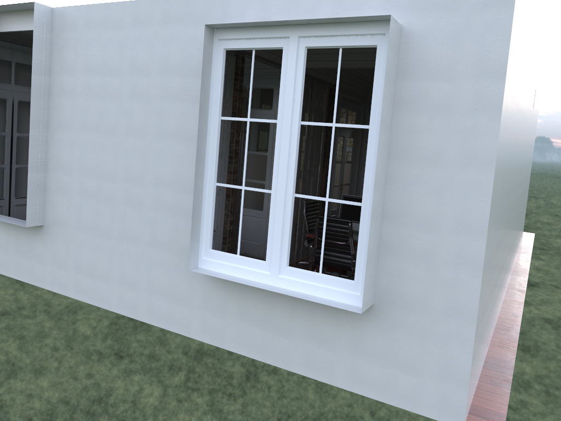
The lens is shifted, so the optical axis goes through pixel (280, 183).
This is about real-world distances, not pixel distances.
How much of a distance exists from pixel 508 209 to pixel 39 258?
5.01 meters

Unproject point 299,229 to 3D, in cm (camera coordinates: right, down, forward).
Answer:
(29, 70, 737)

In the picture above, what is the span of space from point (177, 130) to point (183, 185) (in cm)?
49

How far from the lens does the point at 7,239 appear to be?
221 inches

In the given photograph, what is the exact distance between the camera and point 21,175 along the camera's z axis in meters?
7.10

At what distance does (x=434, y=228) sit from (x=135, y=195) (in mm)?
2778

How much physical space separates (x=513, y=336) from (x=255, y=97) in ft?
15.2

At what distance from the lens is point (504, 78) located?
306cm

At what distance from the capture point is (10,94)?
21.2 ft

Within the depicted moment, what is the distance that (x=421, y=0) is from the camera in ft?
10.8

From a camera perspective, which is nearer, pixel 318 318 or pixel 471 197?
pixel 471 197

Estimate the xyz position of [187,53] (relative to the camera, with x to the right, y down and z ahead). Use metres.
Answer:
(-0.82, -1.14, 4.26)

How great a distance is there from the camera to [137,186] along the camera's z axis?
15.1ft

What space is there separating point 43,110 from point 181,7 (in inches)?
78.9

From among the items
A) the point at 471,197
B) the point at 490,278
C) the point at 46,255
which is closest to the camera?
the point at 471,197

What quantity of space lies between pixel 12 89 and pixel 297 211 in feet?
20.0

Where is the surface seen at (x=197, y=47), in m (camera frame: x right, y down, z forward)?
(-0.72, -1.17, 4.20)

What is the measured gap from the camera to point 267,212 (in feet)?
23.8

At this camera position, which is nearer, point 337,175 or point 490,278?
point 490,278

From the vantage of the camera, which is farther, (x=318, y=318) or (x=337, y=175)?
(x=337, y=175)

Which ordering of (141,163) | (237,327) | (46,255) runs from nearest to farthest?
(237,327)
(141,163)
(46,255)

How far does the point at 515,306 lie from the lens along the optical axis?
6037mm

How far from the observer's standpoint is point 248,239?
24.5ft
